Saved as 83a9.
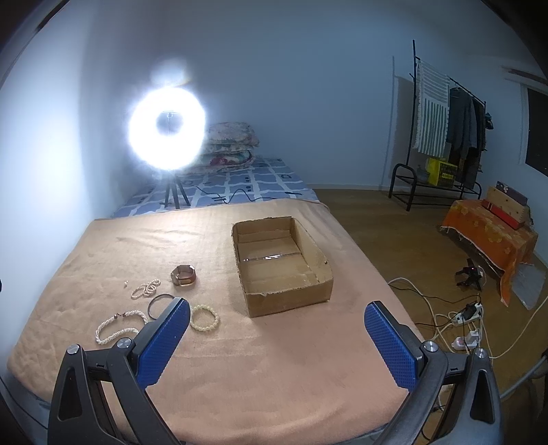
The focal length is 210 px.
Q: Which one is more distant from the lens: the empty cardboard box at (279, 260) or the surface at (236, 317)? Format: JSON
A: {"result": "empty cardboard box at (279, 260)"}
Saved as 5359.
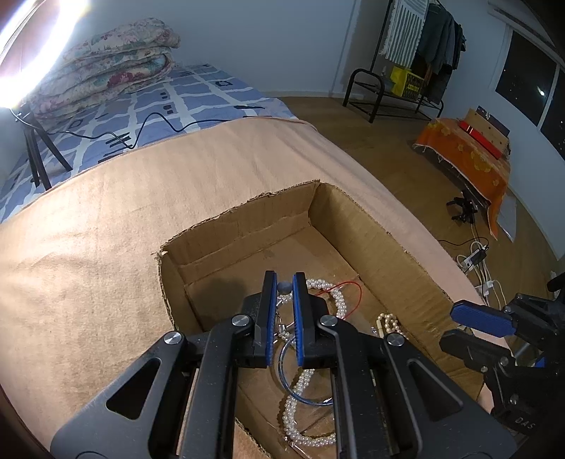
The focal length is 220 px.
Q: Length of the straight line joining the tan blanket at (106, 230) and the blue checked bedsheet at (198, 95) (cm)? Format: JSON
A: {"result_cm": 54.5}
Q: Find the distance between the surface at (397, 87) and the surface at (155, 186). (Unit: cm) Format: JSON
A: {"result_cm": 205.0}
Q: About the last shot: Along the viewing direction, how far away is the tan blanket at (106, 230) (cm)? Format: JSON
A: {"result_cm": 20.5}
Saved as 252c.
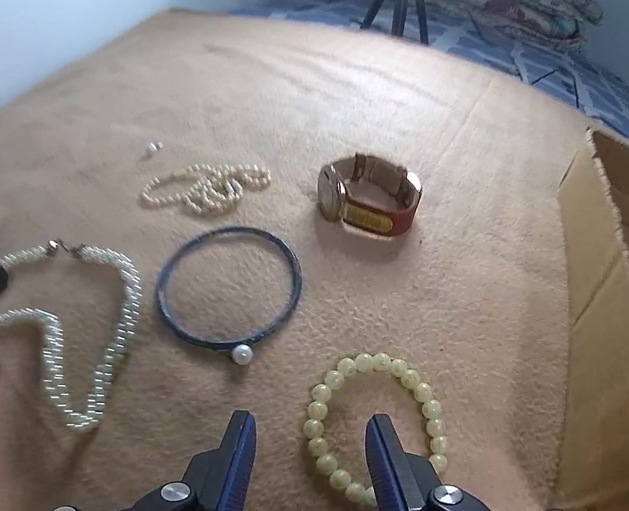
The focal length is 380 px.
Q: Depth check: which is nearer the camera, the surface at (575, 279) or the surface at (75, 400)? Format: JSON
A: {"result": "surface at (75, 400)"}
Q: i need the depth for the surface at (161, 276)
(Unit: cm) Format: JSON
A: {"result_cm": 18.1}
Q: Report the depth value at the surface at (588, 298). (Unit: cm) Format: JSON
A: {"result_cm": 15.8}
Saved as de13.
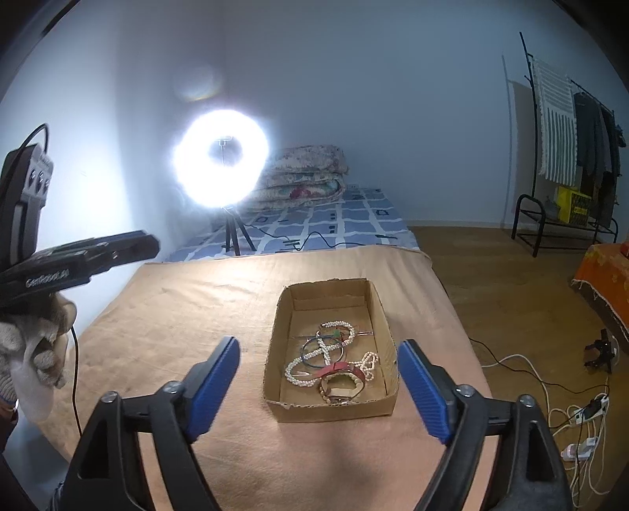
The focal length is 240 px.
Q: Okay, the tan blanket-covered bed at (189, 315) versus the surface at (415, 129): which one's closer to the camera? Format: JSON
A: {"result": "tan blanket-covered bed at (189, 315)"}
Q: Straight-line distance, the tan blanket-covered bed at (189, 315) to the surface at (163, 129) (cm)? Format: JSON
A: {"result_cm": 89.5}
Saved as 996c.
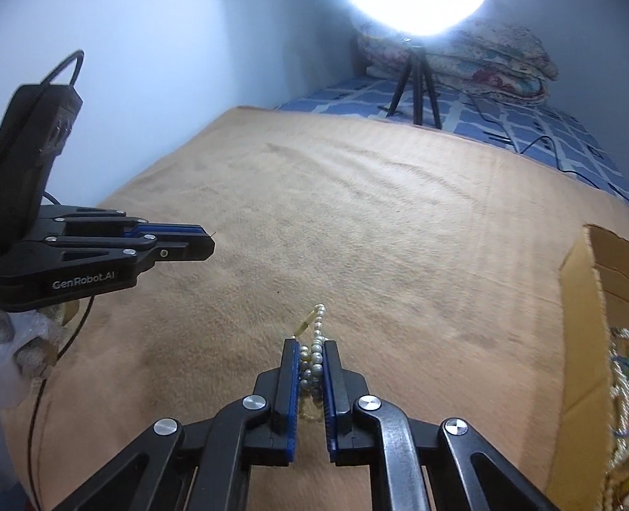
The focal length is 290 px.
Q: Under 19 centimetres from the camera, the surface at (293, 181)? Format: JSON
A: {"result": false}
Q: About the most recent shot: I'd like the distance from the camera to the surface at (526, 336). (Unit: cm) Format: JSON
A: {"result_cm": 17.2}
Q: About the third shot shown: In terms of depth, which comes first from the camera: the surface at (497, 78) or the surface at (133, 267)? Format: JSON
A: {"result": "surface at (133, 267)"}
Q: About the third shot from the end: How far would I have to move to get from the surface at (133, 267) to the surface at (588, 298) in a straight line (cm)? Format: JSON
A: {"result_cm": 23.7}
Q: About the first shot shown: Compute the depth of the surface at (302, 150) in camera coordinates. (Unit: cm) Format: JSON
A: {"result_cm": 179.8}
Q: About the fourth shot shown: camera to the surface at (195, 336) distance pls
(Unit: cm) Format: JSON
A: {"result_cm": 45.8}
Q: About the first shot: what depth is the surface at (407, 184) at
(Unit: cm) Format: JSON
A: {"result_cm": 206.3}
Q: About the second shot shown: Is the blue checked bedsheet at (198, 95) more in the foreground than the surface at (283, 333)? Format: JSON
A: {"result": false}
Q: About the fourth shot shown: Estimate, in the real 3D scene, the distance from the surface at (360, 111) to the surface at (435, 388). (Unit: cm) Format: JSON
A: {"result_cm": 176.2}
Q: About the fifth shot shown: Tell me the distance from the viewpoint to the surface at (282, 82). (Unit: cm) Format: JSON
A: {"result_cm": 70.9}
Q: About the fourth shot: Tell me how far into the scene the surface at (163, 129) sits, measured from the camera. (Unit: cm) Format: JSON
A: {"result_cm": 79.3}
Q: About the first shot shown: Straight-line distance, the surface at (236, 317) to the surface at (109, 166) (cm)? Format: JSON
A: {"result_cm": 99.6}
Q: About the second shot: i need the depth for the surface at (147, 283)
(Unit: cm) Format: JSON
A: {"result_cm": 17.9}
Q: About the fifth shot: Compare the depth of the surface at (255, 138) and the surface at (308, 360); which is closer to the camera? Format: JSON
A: {"result": "surface at (308, 360)"}
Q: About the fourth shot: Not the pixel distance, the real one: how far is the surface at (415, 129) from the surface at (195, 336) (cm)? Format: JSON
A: {"result_cm": 177.2}
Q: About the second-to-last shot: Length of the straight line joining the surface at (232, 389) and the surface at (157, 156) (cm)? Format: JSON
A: {"result_cm": 100.2}
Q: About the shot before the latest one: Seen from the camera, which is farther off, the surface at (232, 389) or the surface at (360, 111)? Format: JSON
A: {"result": "surface at (360, 111)"}
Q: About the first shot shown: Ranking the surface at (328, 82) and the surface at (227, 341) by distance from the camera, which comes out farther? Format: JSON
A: {"result": "surface at (328, 82)"}
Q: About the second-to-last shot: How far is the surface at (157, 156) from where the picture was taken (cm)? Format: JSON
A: {"result_cm": 79.9}
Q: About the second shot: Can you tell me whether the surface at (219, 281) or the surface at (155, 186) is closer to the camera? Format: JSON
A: {"result": "surface at (219, 281)"}
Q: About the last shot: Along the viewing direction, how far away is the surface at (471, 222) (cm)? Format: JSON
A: {"result_cm": 27.2}
